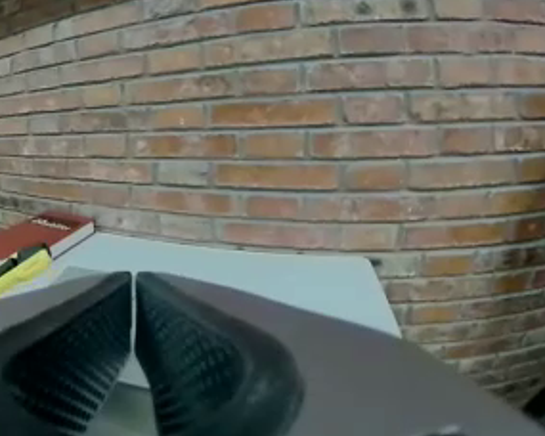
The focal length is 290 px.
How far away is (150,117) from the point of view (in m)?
0.506

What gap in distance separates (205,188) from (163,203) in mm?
98

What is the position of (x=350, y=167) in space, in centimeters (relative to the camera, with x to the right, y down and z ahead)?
(13.9, -8.3, 53.9)

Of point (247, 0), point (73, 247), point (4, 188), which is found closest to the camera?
point (247, 0)

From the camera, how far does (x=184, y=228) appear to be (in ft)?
1.946

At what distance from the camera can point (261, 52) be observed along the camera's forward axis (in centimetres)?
46.1

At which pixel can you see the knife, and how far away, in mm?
[6,272], 163 mm

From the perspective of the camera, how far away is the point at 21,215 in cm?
60.9

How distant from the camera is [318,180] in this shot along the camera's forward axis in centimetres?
54.9

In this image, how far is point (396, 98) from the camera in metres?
0.493

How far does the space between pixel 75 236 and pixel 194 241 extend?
0.254 m

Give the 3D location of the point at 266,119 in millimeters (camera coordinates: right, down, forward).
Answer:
(-3, -169, 508)

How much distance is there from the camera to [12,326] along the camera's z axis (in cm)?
5.7

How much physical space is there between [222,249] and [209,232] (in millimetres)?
44

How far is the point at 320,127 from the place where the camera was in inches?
20.20

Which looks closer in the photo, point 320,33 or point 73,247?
point 320,33

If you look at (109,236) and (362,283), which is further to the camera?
(109,236)

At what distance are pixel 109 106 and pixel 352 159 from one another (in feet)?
1.583
